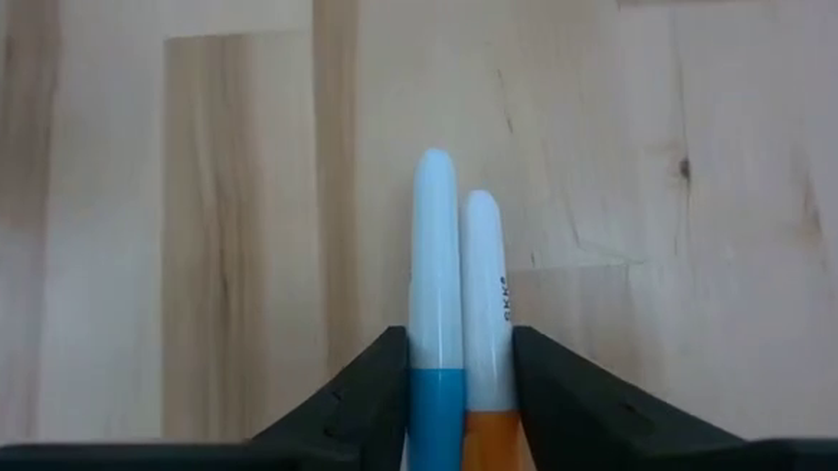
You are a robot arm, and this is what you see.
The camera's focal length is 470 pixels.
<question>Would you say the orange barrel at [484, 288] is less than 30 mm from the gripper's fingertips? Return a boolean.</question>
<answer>True</answer>
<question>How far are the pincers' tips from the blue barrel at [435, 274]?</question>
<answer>The blue barrel at [435, 274] is 19 mm away.</answer>
